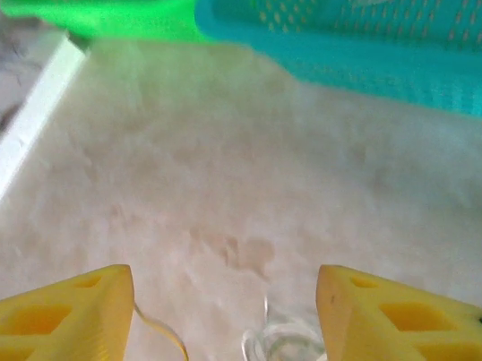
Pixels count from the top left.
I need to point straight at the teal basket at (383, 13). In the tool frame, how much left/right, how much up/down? 13.2cm to the right, 4.8cm up.
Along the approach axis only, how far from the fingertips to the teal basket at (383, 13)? 24.0cm.
